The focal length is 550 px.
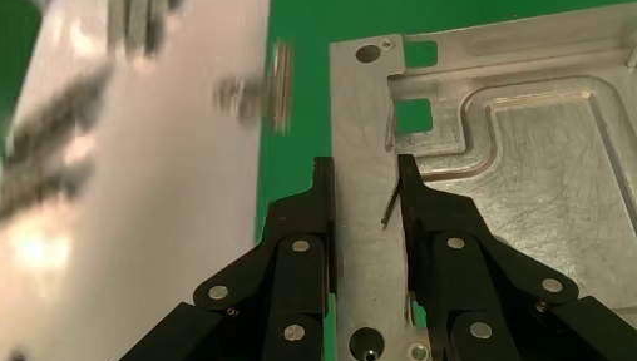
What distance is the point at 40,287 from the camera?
24.02 inches

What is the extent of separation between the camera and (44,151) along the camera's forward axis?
0.700 metres

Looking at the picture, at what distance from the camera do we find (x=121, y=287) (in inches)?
22.05

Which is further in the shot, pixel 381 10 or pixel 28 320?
pixel 28 320

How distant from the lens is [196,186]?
57.3 cm

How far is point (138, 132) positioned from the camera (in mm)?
647

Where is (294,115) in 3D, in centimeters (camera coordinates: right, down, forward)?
(-1.8, -4.8, 40.8)

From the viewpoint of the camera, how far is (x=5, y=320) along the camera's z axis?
24.22 inches

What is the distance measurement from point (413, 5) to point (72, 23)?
1.986 feet

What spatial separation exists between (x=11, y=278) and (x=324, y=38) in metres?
0.473

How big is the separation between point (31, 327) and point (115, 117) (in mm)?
257

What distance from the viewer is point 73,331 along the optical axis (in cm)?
56.4

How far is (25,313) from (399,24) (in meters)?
0.505

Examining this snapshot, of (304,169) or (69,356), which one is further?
(69,356)

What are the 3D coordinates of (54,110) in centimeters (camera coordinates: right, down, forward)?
(-34.2, -9.1, 70.9)

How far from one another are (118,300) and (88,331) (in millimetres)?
44

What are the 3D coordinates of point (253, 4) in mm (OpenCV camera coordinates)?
(-77, -213, 653)

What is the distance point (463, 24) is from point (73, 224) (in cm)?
48.4

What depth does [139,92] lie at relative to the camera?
67.7 cm

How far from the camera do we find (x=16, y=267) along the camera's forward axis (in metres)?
0.642
